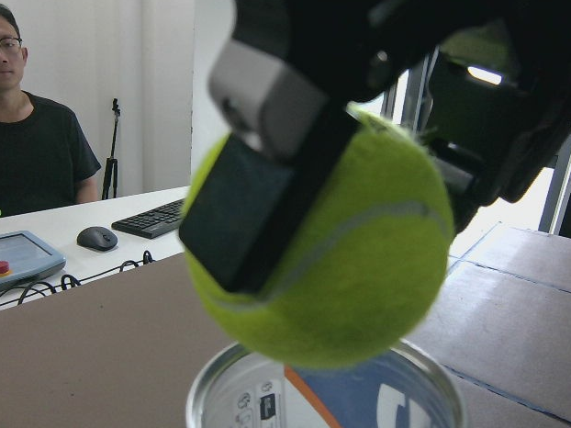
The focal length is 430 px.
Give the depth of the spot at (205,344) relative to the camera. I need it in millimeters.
535 mm
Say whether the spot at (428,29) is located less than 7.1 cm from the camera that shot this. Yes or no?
No
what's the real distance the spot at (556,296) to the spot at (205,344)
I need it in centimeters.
62.7 cm
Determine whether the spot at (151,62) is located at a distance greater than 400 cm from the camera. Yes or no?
No
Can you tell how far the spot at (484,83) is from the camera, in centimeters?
15.7 cm
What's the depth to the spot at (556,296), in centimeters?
75.7 cm
